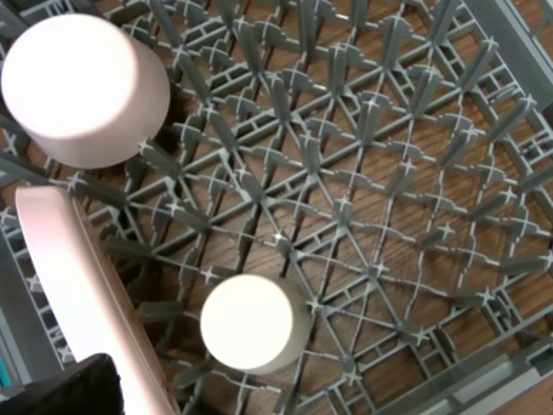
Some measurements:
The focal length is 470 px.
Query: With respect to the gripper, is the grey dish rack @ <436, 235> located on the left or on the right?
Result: From what I can see, right.
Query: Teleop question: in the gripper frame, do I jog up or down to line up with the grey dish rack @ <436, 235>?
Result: It's down in the gripper's frame.
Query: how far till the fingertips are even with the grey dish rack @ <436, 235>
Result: It's 26.7 cm.
